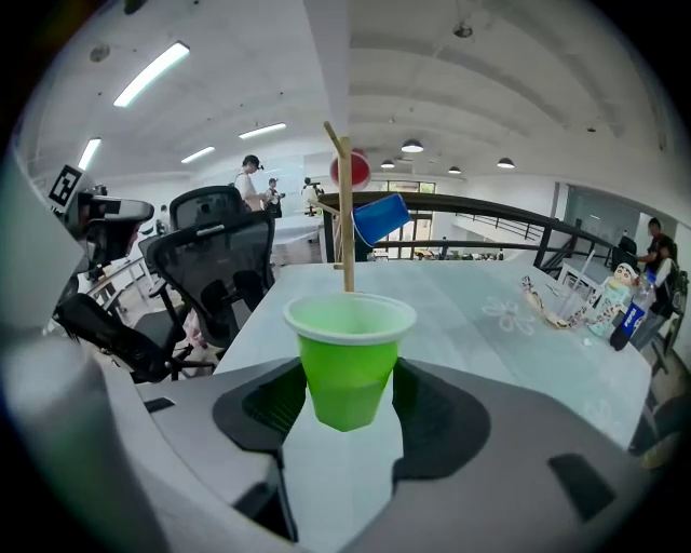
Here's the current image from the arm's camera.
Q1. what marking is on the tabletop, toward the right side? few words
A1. white flower outline

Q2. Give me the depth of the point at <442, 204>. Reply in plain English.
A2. Approximately 67.6 centimetres.

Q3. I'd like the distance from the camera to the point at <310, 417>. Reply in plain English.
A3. Estimated at 18.3 centimetres.

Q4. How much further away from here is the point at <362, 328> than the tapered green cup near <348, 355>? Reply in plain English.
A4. The gap is 3.7 centimetres.

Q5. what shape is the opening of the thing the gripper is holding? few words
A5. round

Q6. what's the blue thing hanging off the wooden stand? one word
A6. cup

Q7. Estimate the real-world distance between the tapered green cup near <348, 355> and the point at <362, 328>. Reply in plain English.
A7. Somewhere around 3.8 centimetres.

